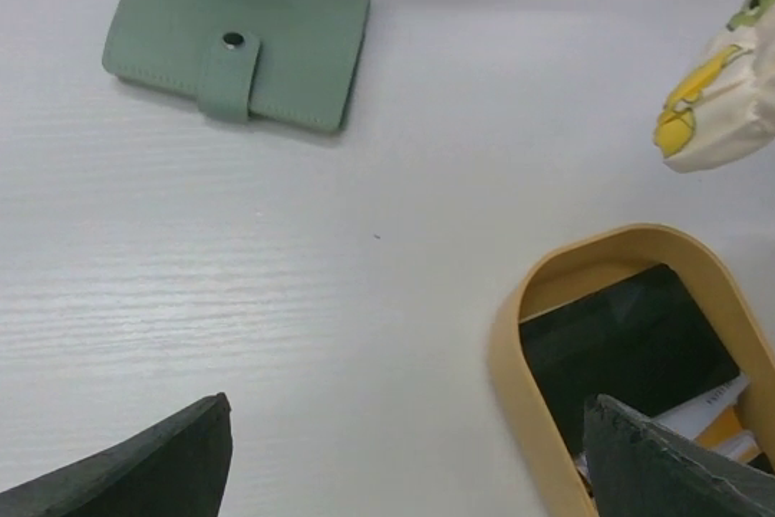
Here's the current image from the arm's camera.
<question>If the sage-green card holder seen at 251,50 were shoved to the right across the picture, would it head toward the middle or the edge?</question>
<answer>the middle</answer>
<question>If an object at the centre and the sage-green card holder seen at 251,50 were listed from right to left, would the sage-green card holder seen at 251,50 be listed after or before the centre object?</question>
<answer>after</answer>
